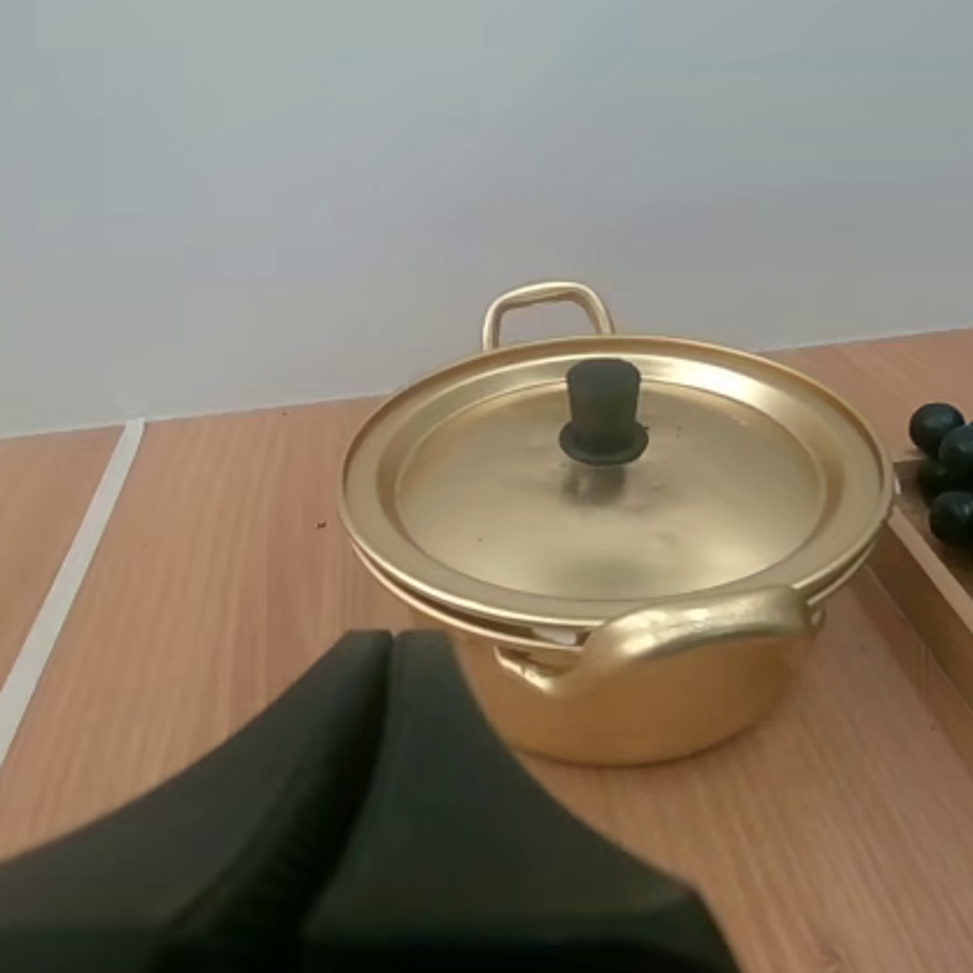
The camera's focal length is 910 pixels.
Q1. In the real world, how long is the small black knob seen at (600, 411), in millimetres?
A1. ~32 mm.

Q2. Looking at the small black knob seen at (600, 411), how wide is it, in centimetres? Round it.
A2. ~2 cm.

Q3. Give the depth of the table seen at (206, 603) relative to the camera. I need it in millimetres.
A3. ~356 mm.

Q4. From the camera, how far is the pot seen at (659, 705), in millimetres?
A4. ~244 mm.

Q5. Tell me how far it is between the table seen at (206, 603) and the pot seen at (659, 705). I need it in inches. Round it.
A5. ~8 in.

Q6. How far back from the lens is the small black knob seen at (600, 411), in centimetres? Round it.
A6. ~27 cm.

